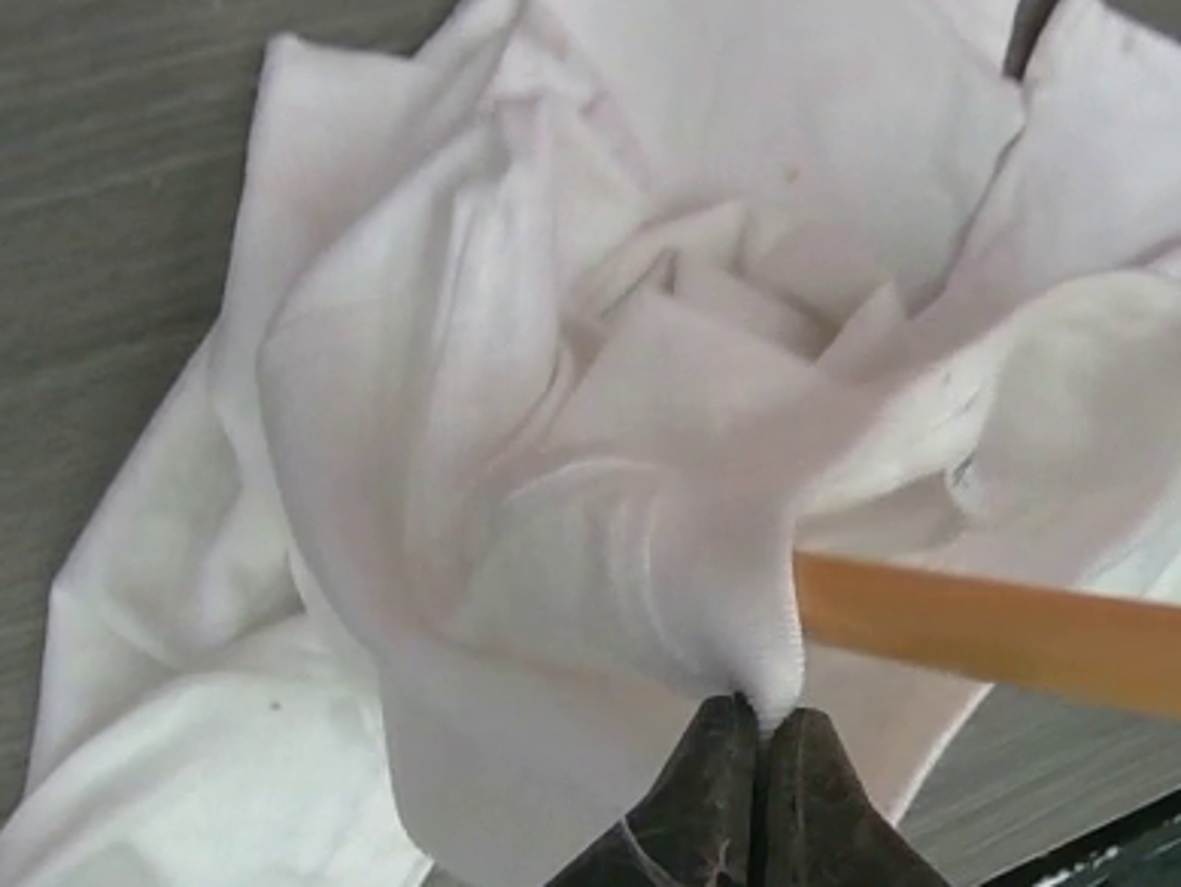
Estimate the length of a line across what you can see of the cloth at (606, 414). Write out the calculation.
True size ≈ 36.8 cm
Opposite edges: (22, 805), (1168, 40)
Size in the image = sqrt((1168 - 22)^2 + (805 - 40)^2) = 1378 px
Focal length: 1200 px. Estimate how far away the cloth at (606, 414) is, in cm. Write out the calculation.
Distance from the camera = focal length * true size / size in the image = 1200 * 36.8 / 1378 = 32.0 cm
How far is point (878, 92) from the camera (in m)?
0.32
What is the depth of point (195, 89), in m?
0.27
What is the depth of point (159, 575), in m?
0.28
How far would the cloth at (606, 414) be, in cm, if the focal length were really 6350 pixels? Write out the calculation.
Distance from the camera = focal length * true size / size in the image = 6350 * 36.8 / 1378 = 169.6 cm
